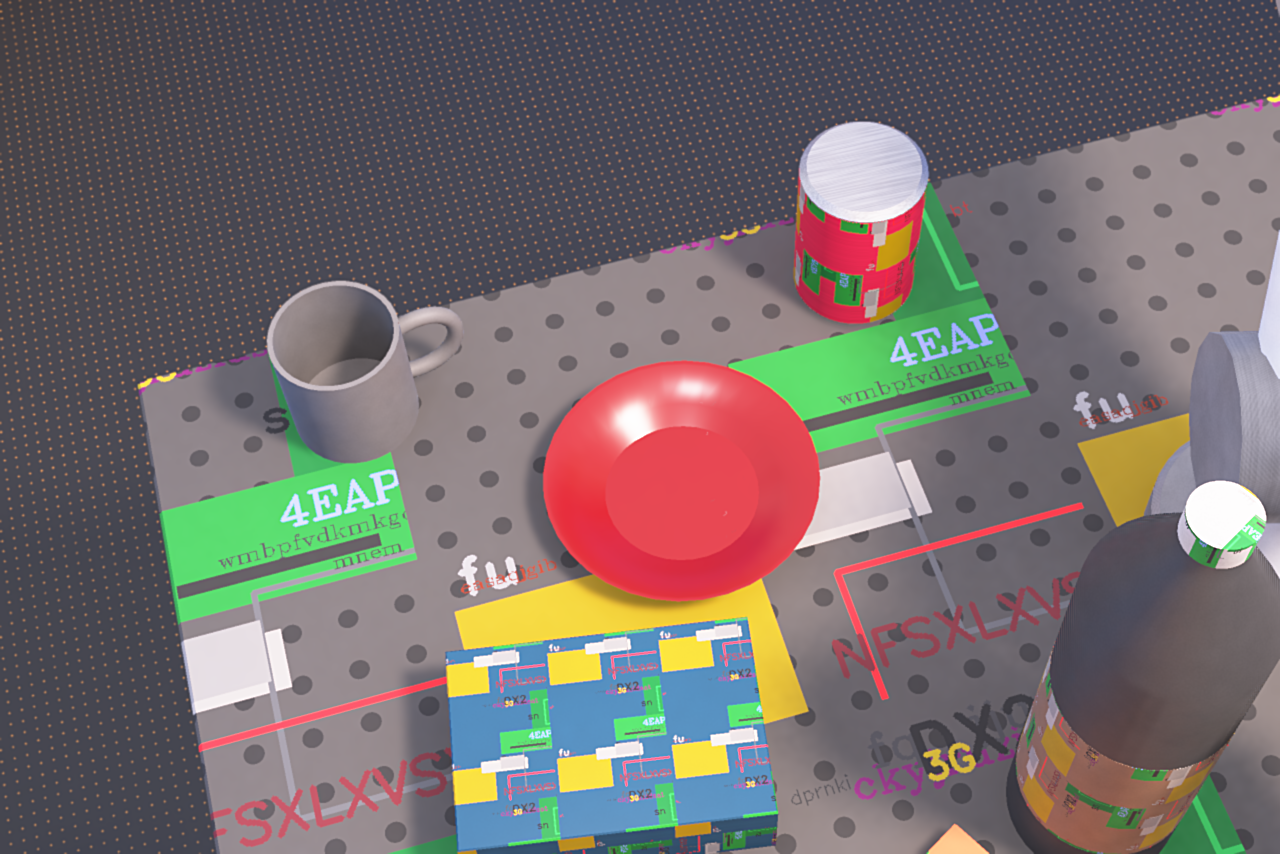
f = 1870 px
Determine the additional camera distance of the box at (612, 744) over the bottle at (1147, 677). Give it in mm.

Approx. 193mm

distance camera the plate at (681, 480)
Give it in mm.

Approx. 1089mm

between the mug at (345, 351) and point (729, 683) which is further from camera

The mug at (345, 351)

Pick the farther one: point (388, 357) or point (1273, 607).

Point (388, 357)

